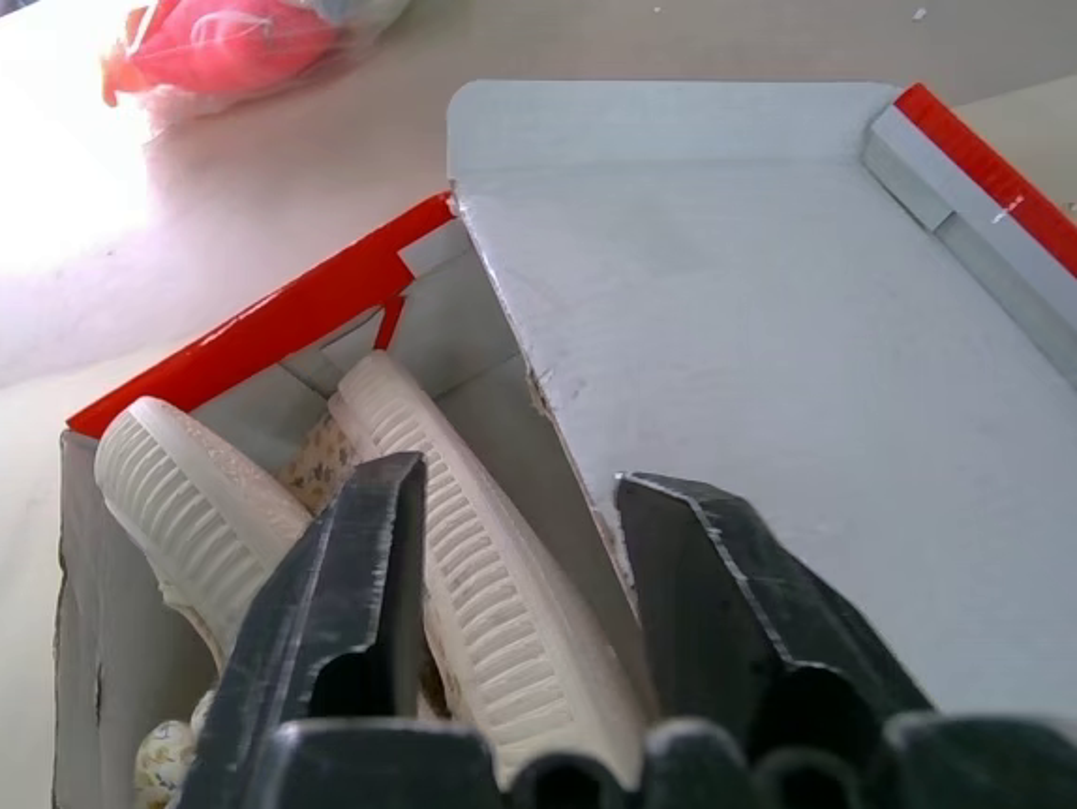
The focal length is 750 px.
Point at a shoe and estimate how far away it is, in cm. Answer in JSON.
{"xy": [211, 520], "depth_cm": 17.2}
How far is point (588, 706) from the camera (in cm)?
13.7
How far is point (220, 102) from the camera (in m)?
0.41
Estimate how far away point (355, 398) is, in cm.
22.1
